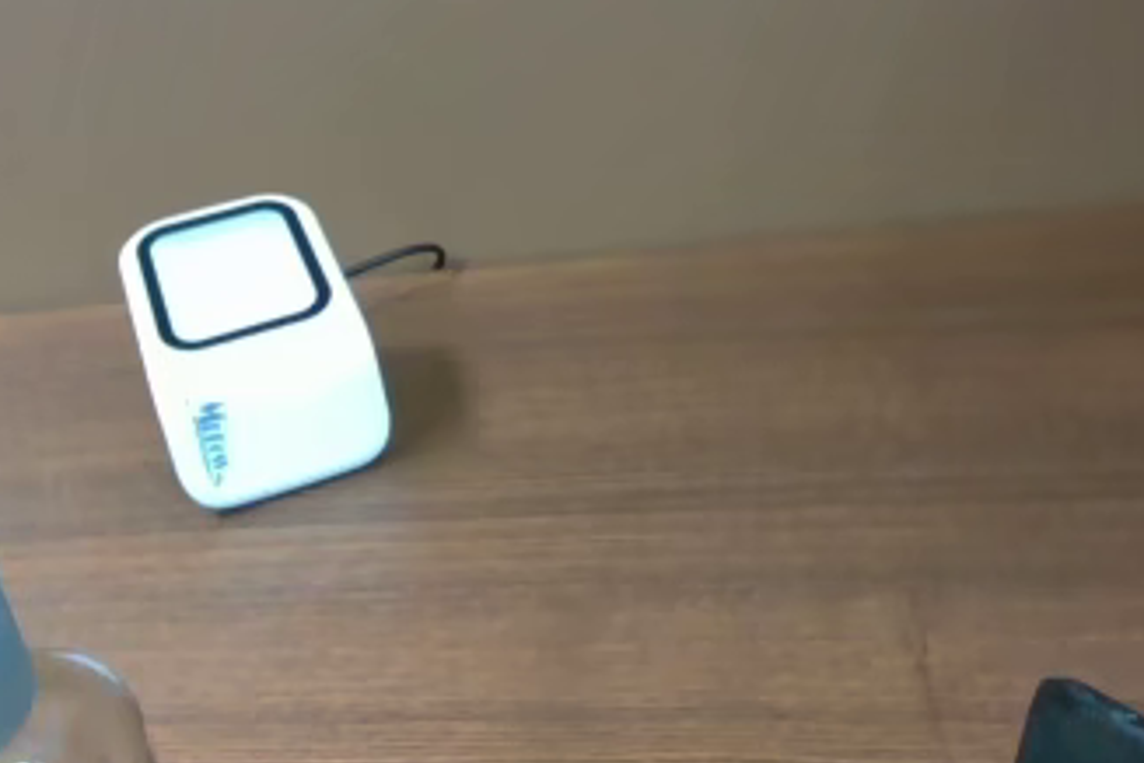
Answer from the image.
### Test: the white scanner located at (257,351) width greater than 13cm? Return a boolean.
False

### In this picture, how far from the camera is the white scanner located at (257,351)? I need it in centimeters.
45.1

